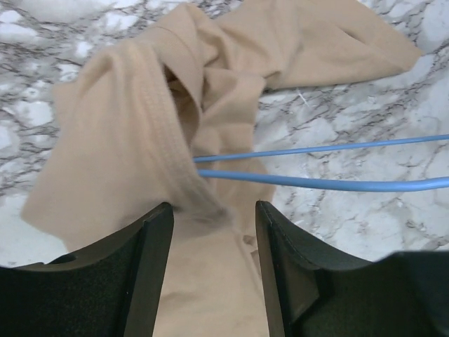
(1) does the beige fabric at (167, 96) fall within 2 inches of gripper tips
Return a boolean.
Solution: False
